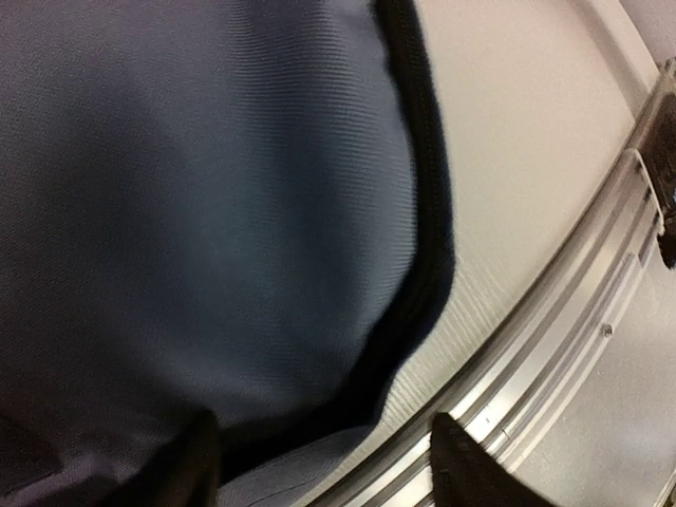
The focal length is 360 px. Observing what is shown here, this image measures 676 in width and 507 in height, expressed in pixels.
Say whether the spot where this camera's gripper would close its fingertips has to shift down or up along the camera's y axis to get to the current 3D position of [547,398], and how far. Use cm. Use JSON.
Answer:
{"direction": "down", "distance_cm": 5.7}

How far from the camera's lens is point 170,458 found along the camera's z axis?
0.065m

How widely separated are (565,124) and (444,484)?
0.925 ft

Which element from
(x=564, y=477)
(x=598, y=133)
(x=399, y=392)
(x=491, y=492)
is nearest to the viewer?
(x=491, y=492)

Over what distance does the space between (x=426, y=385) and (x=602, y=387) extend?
7.43 inches

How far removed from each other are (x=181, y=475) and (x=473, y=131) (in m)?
0.230

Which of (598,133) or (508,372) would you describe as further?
(598,133)

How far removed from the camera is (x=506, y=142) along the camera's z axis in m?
0.219

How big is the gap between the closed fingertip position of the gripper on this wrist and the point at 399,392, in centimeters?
10.8

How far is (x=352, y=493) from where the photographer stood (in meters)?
0.173

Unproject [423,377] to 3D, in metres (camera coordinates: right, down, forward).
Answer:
(0.054, 0.075, 0.194)

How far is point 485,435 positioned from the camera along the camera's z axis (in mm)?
194

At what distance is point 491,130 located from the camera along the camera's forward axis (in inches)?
8.49

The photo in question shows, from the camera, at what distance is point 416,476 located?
18.2 centimetres

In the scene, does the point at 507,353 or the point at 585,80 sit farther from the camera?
the point at 585,80

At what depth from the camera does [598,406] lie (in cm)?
23.3

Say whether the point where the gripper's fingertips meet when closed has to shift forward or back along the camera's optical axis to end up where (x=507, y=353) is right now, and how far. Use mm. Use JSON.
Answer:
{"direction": "forward", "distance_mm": 108}

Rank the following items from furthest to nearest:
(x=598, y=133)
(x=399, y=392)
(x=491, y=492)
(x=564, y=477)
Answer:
(x=598, y=133), (x=564, y=477), (x=399, y=392), (x=491, y=492)

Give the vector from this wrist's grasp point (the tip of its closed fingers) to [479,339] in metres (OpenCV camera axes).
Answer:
(0.093, 0.006, 0.112)

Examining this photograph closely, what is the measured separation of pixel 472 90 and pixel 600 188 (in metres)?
0.153

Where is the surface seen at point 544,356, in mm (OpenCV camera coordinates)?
(148, 75, 209)

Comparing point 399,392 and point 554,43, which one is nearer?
point 399,392

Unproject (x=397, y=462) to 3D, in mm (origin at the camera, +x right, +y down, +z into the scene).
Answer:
(40, 125, 181)

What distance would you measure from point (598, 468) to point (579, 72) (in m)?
0.387

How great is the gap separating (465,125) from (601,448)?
32.6 centimetres

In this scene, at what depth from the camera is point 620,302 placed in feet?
0.771

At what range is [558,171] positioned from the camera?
233 millimetres
